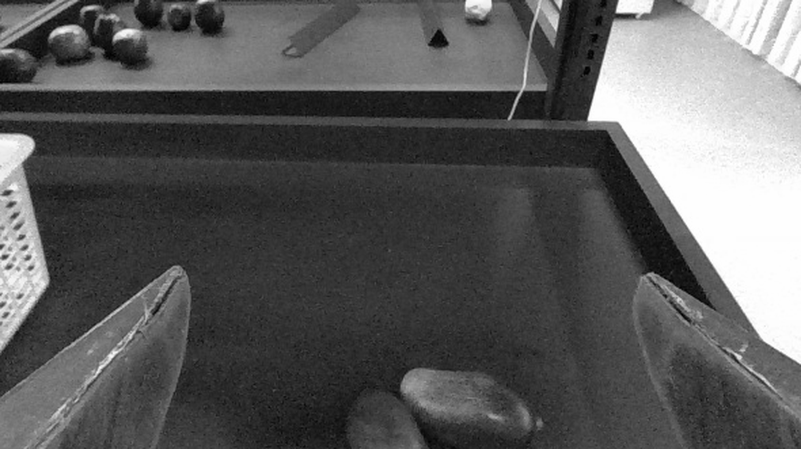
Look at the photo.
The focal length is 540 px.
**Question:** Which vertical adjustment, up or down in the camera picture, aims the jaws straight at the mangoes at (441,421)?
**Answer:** Down from the camera's view.

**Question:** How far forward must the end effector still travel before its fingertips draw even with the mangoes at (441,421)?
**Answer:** Something like 22.0 centimetres.

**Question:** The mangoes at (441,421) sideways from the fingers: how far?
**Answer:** Roughly 5.7 centimetres to the right for the mangoes at (441,421).

